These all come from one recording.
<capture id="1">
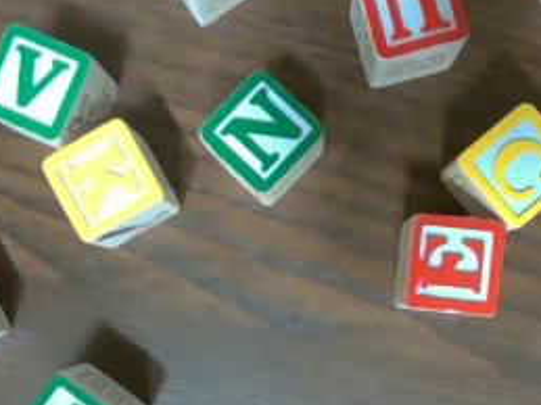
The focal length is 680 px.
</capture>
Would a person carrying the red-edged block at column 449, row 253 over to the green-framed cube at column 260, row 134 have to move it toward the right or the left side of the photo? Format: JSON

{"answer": "left"}

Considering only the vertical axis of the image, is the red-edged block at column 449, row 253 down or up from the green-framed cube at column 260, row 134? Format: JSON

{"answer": "down"}

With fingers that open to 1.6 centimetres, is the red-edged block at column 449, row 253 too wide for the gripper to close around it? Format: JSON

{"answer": true}

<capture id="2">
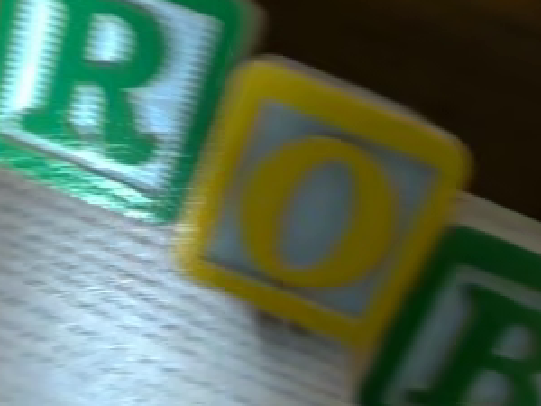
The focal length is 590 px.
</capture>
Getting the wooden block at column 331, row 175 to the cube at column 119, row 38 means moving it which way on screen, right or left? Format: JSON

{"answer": "left"}

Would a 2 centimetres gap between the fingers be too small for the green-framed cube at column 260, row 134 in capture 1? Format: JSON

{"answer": true}

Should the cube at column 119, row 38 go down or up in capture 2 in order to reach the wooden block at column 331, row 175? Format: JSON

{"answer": "down"}

